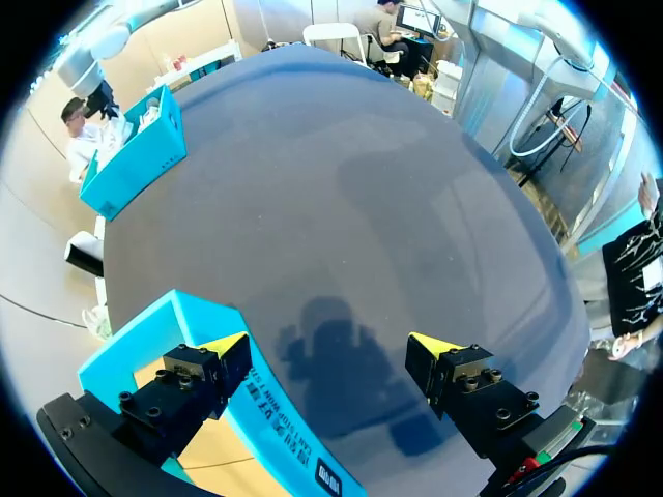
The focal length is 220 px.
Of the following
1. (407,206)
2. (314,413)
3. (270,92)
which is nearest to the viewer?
(314,413)

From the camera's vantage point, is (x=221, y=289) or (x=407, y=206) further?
(x=407, y=206)

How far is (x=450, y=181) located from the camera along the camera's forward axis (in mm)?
365

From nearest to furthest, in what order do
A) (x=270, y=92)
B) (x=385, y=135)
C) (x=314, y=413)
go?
(x=314, y=413) < (x=385, y=135) < (x=270, y=92)

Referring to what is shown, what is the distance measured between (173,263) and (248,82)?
0.647 meters

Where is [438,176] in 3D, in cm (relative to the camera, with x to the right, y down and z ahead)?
(21.1, -14.9, 36.9)

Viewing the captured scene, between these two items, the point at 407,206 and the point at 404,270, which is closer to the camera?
the point at 404,270

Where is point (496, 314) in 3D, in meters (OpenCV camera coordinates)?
(0.278, 0.101, 0.276)

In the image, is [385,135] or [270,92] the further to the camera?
[270,92]

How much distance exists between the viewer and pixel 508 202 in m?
0.350

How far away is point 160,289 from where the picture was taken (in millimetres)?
305

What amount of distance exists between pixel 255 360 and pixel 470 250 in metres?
0.368

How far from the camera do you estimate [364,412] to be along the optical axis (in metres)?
0.240

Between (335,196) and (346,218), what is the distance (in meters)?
0.047

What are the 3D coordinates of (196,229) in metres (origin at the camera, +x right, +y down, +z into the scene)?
(-0.242, -0.044, 0.343)

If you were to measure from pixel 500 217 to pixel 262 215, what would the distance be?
454mm

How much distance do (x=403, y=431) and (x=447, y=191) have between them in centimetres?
41.1

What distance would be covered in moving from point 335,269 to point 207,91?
818mm

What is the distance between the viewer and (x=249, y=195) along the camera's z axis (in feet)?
1.191

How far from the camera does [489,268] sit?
30.4cm

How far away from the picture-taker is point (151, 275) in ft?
1.032

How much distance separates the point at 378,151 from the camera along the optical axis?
0.391 metres

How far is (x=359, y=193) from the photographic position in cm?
35.6
